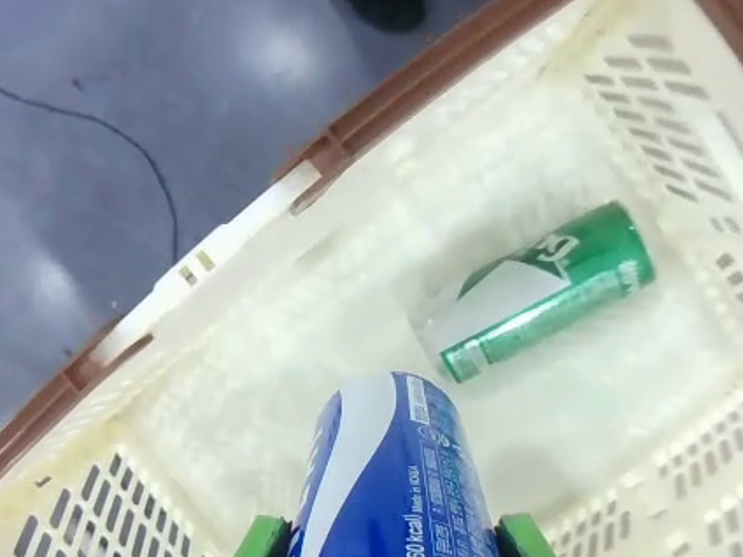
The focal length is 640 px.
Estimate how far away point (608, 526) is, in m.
0.343
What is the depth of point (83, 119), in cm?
124.2
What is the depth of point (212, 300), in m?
0.248
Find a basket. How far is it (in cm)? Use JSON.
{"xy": [701, 442], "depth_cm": 34.4}
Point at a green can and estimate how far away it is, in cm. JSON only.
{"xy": [591, 261], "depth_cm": 31.3}
